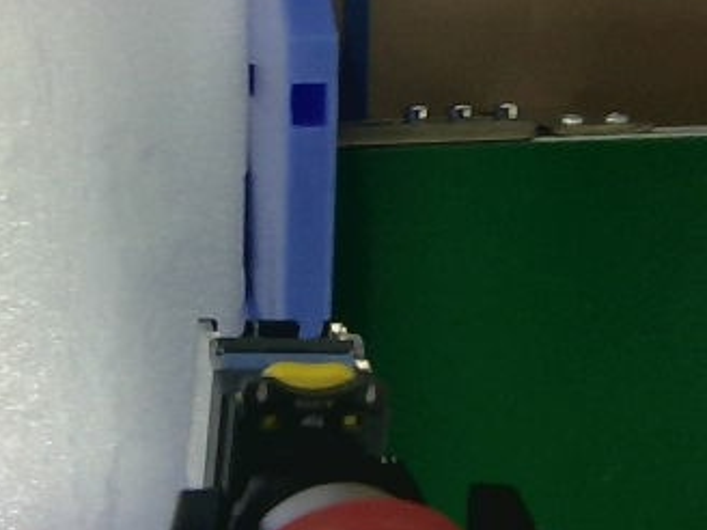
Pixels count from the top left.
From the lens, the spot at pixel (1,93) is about 32.0 centimetres away.
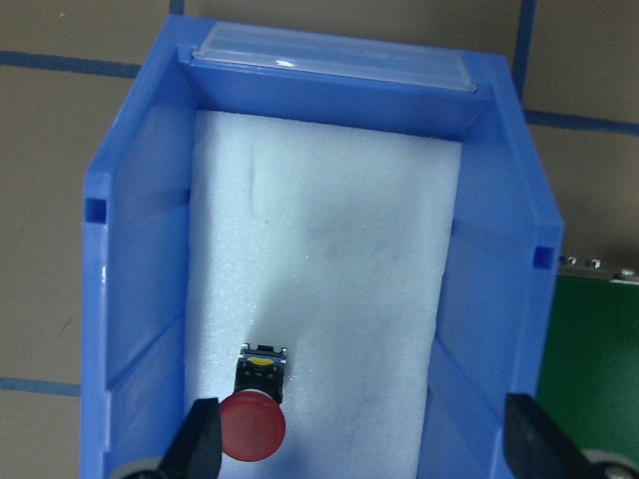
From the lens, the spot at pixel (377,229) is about 30.3 centimetres away.
